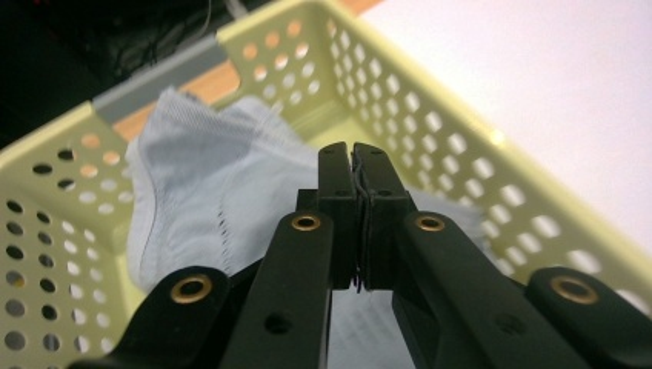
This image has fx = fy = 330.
nearer item, the surface at 395,74 vs the cloth at 208,191	The surface at 395,74.
range to the surface at 545,209	4.5 in.
the basket at 429,122 z-depth	6.0 in.
the surface at 442,179 camera distance	6.6 in.
farther from lens, the surface at 23,97 or the surface at 74,303	The surface at 23,97.
